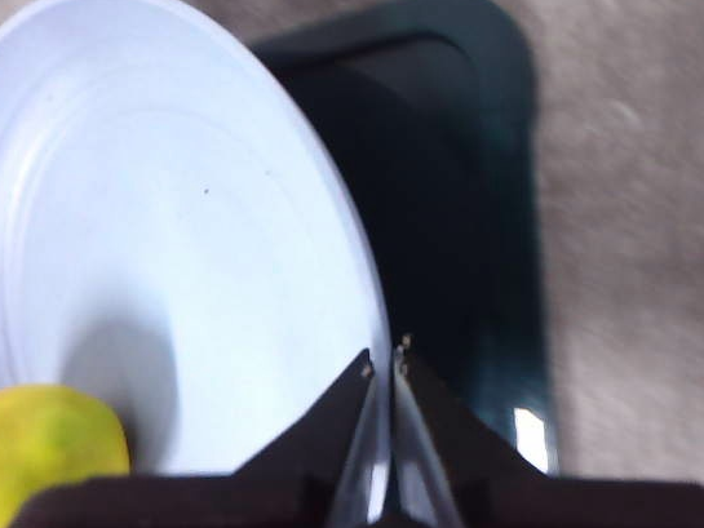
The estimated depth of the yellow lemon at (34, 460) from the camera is 164 millimetres.
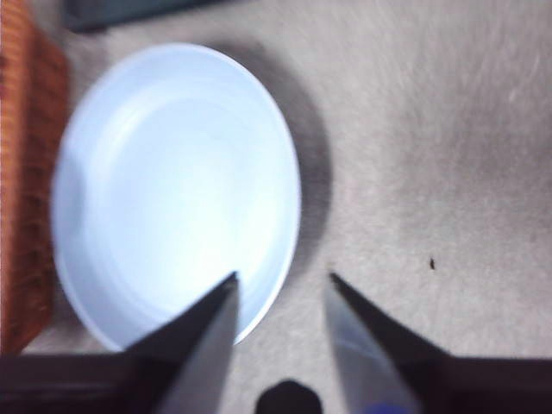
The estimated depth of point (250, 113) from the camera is 239 millimetres.
